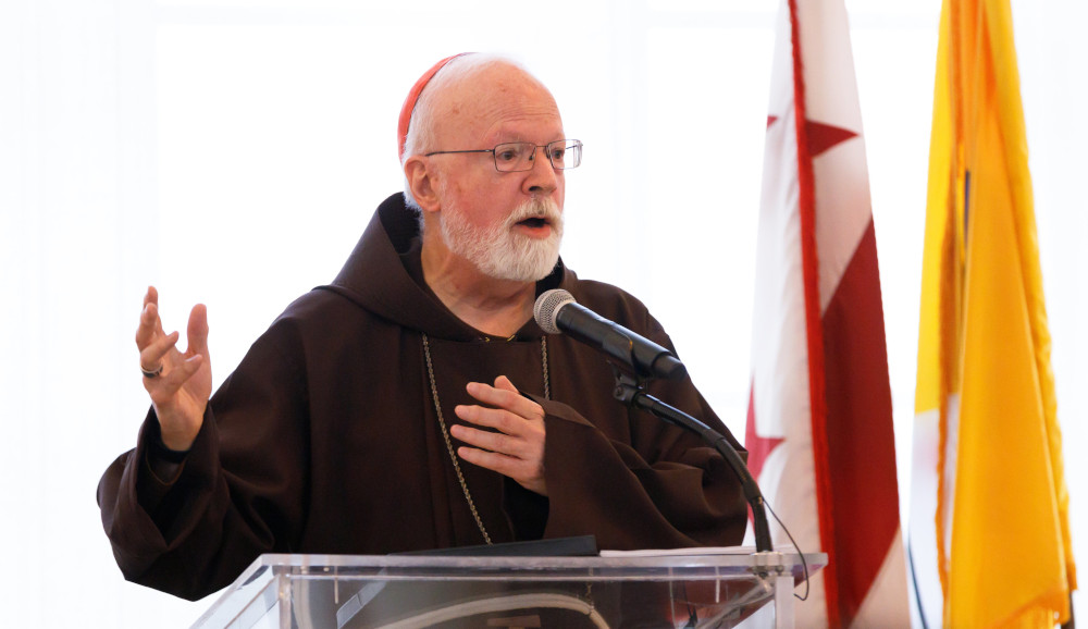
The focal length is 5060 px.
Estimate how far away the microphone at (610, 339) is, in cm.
540.3
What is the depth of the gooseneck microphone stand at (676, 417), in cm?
535.3
